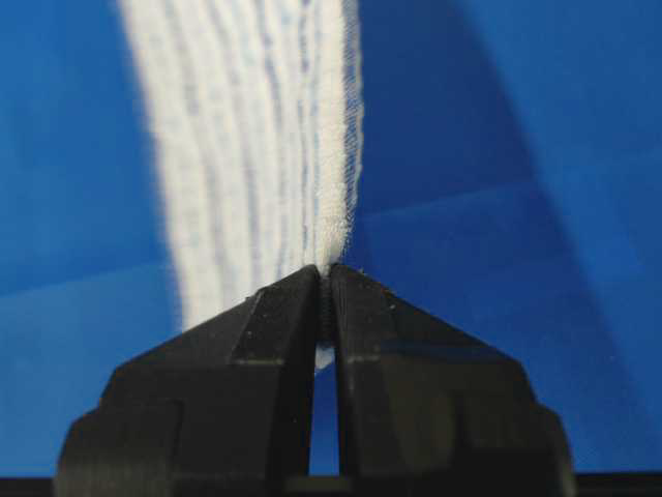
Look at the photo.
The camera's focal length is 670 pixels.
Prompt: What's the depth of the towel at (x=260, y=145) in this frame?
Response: 0.304 m

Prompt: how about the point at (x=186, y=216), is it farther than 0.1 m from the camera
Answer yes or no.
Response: Yes

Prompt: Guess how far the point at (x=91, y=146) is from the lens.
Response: 0.323 m

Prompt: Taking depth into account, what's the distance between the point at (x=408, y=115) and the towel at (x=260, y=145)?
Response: 0.070 m

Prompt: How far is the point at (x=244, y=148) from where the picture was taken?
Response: 0.305 m

